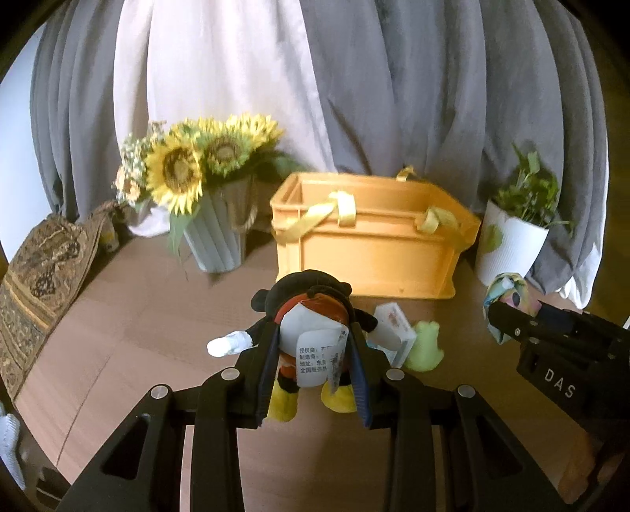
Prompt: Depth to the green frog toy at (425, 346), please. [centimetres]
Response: 24.8 centimetres

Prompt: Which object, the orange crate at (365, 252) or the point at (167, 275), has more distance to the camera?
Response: the point at (167, 275)

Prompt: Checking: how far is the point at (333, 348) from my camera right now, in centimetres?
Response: 9.7 centimetres

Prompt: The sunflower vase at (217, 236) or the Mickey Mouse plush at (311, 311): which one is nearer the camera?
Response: the Mickey Mouse plush

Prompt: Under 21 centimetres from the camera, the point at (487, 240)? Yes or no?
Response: no

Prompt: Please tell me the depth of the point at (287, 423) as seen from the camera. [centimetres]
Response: 20.3 centimetres

